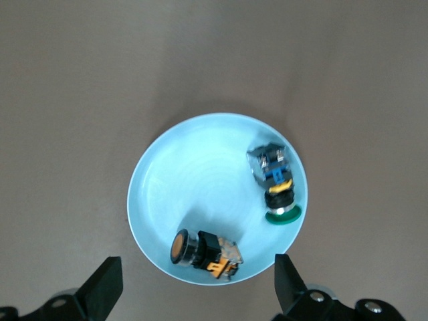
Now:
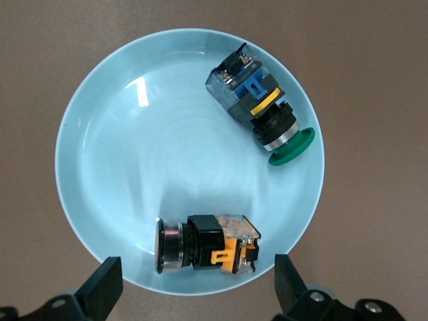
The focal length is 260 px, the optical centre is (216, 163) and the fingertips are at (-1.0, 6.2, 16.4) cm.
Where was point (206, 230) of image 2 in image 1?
[211, 247]
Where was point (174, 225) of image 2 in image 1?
[194, 237]
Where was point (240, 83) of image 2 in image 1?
[270, 170]
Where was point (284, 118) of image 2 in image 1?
[287, 199]
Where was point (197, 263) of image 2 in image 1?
[198, 266]
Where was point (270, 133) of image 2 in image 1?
[274, 204]
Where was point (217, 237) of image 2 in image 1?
[217, 254]
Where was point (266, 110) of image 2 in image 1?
[278, 193]
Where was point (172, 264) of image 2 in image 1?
[186, 261]
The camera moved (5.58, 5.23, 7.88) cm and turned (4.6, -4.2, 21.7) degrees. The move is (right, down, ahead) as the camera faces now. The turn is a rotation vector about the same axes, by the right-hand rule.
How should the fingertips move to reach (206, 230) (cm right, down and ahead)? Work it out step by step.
Match in image 1: (211, 247)
Lens distortion: small
With the camera's turn undone = (211, 247) rotated by (-4.6, 4.2, -21.7) degrees = (266, 263)
Shift in x = 266 − 206 = 60 px
Pixels from centre = 266 − 216 = 50 px
Depth = (focal length × move right − pixels from centre × move ahead) / shift = (260 × 5.58 − 50 × 7.88) / 60 = (1450.8 − 394) / 60 = 1056.8 / 60 = 17.6 cm
Right of the camera = (x − centre x) × depth / focal length = (206 − 216) × 17.6 / 260 = -0.7 cm
Down from the camera = (y − centre y) × depth / focal length = (230 − 163) × 17.6 / 260 = 4.5 cm
From the fingertips = (right, down, depth) − fingertips = (-0.7, 4.5, 17.6) − (-1.0, 6.2, 16.4) = (0.3, -1.7, 1.2) cm
Would closing now pinch that exact spot? maybe
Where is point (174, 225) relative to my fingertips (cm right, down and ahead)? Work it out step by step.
Match in image 1: (194, 237)
Lens distortion: small
With the camera's turn undone = (194, 237) rotated by (-4.6, 4.2, -21.7) degrees = (246, 259)
Shift in x = 246 − 174 = 72 px
Pixels from centre = 246 − 216 = 30 px
Depth = (focal length × move right − pixels from centre × move ahead) / shift = (260 × 5.58 − 30 × 7.88) / 72 = (1450.8 − 236.4) / 72 = 1214.4 / 72 = 16.9 cm
Right of the camera = (x − centre x) × depth / focal length = (174 − 216) × 16.9 / 260 = -2.7 cm
Down from the camera = (y − centre y) × depth / focal length = (225 − 163) × 16.9 / 260 = 4.0 cm
From the fingertips = (right, down, depth) − fingertips = (-2.7, 4.0, 16.9) − (-1.0, 6.2, 16.4) = (-1.7, -2.2, 0.5) cm
Would closing now pinch that exact spot? no
